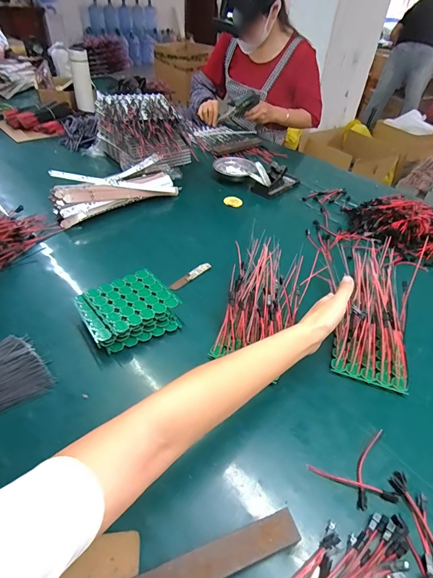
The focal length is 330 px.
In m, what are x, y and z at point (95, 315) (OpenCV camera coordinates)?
(-0.186, 0.041, 0.509)

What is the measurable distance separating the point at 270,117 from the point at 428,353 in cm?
112.2

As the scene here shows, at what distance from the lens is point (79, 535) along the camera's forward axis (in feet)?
0.719

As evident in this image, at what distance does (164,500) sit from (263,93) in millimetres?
1420

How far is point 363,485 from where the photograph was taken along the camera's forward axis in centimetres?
38.3

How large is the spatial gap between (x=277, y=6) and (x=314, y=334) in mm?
1221

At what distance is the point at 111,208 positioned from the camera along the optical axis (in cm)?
79.2

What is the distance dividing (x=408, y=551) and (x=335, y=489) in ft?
0.267

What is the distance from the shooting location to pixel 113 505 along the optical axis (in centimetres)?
24.4

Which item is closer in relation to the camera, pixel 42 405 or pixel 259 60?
pixel 42 405

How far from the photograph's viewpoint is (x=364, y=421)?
0.447 m

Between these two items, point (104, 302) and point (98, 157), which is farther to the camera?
point (98, 157)

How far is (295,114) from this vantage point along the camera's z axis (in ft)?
4.446

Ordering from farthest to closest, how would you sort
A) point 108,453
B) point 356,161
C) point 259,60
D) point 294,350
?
point 356,161 → point 259,60 → point 294,350 → point 108,453

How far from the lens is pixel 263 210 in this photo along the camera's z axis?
89.9 centimetres

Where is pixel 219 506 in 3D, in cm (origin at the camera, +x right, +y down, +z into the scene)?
(0.4, 23.7, 36.2)

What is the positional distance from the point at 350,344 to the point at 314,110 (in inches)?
47.96

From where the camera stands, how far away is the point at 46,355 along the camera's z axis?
48.9 centimetres

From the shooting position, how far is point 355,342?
506 mm

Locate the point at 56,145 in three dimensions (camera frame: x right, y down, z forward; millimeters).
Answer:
(-529, -474, 1096)

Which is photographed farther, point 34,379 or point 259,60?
point 259,60

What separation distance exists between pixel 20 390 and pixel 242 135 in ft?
3.816

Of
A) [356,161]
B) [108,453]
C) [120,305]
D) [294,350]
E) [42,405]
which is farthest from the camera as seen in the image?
[356,161]
